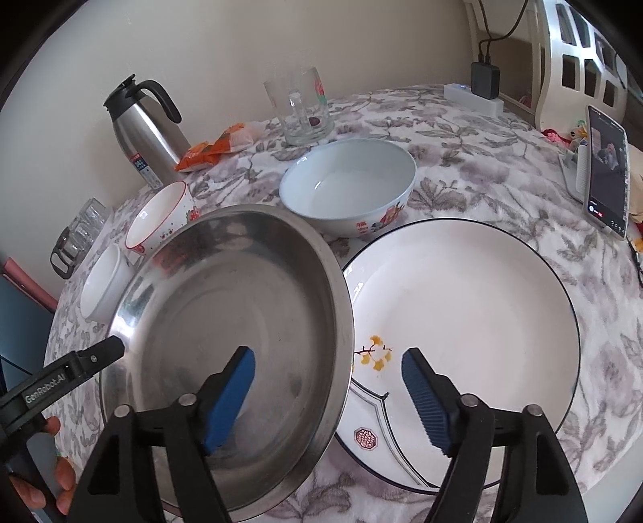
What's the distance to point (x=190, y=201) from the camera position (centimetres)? 25.6 cm
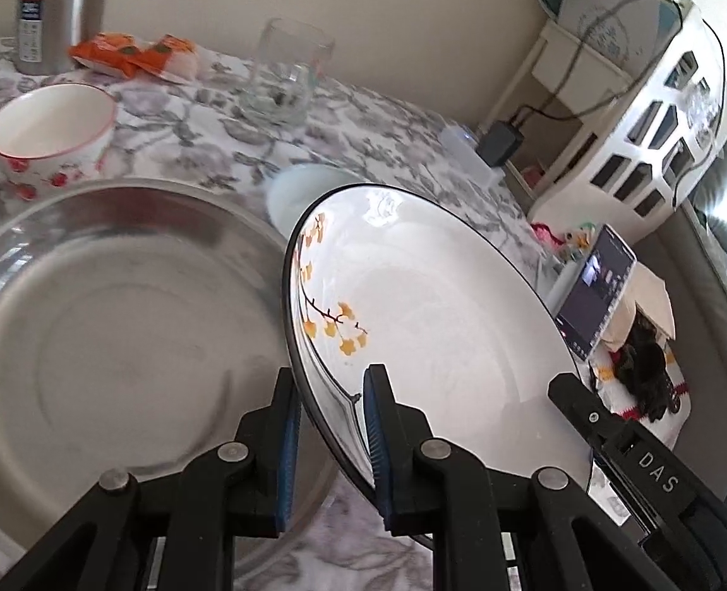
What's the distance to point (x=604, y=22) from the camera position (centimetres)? 40.9 cm
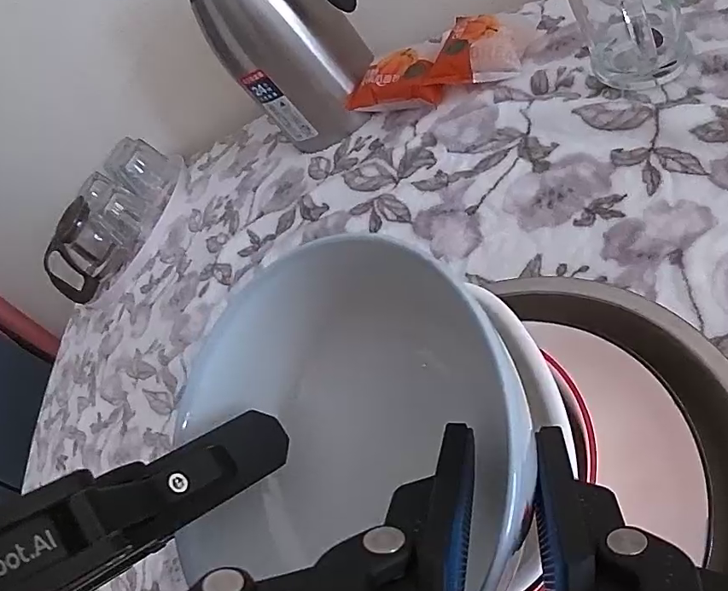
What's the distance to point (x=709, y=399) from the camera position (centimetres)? 15.8 cm
